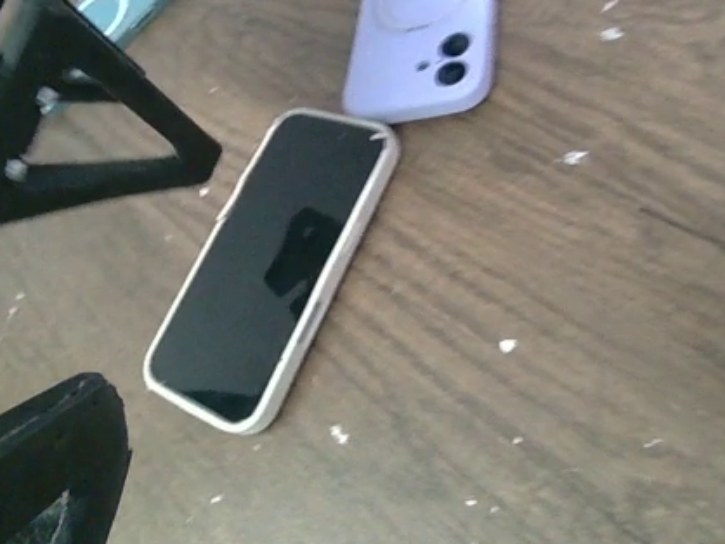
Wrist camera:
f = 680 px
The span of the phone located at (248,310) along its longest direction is 153mm.
